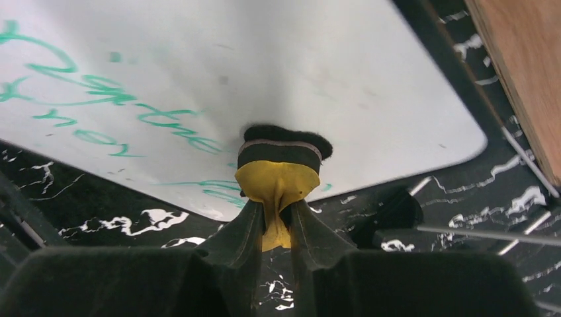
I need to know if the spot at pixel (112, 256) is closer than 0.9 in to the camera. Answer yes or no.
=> no
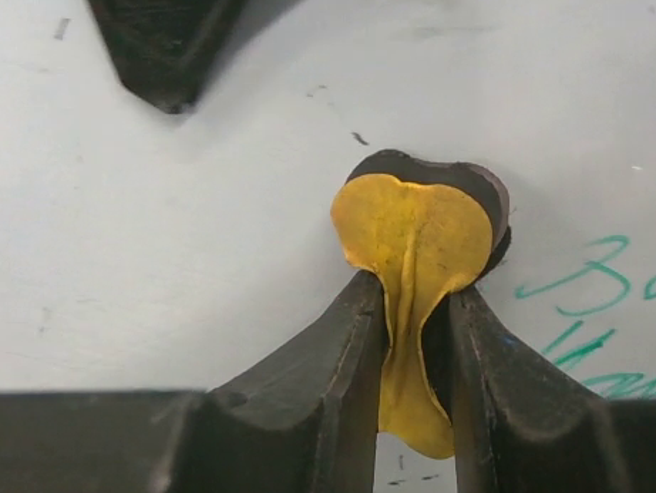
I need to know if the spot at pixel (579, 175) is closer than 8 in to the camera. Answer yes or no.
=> yes
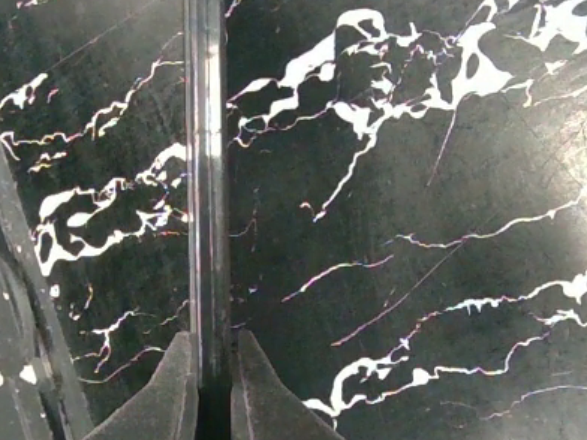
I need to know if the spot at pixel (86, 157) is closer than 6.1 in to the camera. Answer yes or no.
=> no
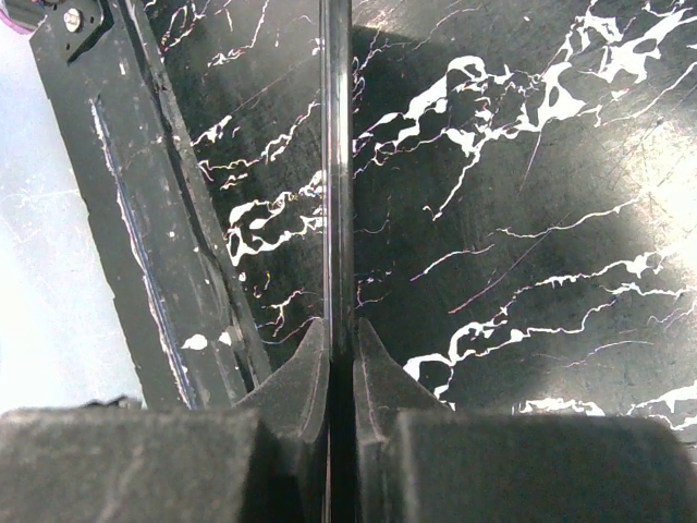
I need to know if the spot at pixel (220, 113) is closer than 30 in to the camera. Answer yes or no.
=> yes
